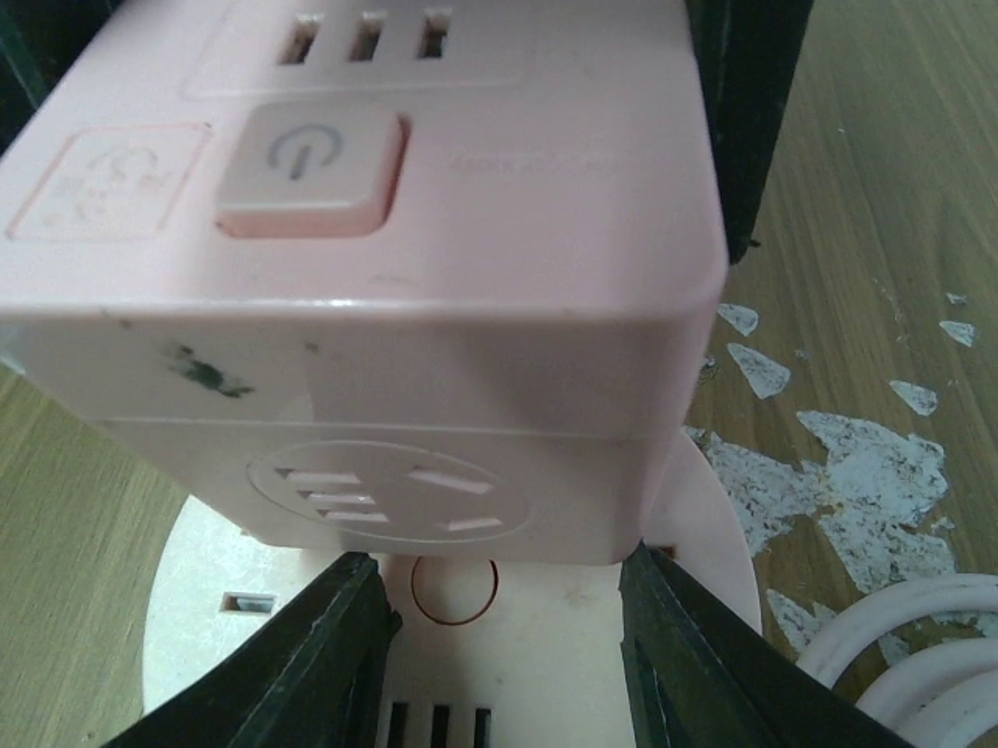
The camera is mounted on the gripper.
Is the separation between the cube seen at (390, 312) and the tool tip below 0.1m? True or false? true
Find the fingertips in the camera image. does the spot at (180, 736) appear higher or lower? lower
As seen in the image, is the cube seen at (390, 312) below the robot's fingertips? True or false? false
